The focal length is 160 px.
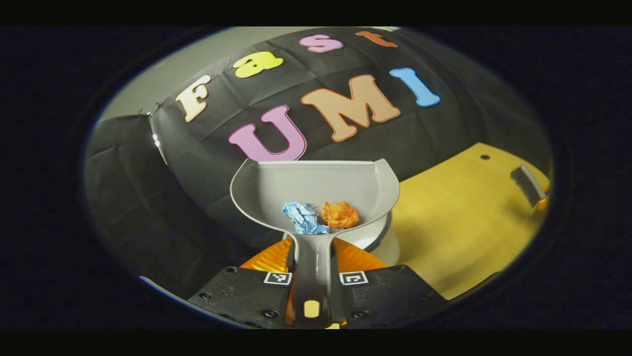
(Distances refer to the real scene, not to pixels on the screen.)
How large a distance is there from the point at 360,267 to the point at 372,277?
2.0 cm

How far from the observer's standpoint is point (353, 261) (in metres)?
0.090

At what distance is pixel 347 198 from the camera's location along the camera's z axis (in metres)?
0.176

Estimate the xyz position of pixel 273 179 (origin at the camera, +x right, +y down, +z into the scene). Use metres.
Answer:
(-0.054, 0.000, 0.194)

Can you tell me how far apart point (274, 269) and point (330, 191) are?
121mm

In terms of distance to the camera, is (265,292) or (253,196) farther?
(253,196)

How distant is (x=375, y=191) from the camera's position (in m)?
0.180

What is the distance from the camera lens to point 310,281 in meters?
0.089

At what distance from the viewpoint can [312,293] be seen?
0.081 metres

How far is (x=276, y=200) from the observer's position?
0.176 m

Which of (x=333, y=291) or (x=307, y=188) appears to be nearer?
(x=333, y=291)

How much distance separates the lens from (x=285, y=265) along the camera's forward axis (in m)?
0.084

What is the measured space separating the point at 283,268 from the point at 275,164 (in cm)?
15.3

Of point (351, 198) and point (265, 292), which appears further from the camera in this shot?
point (351, 198)

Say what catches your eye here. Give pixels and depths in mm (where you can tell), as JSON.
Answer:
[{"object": "white garbage bin", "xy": [382, 243]}, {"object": "crumpled orange paper", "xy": [339, 213]}, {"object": "crumpled blue paper", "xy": [304, 218]}, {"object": "grey dustpan", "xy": [316, 186], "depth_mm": 187}]

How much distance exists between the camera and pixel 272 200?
176mm

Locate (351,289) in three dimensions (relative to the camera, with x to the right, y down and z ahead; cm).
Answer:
(1.7, 6.0, 5.6)
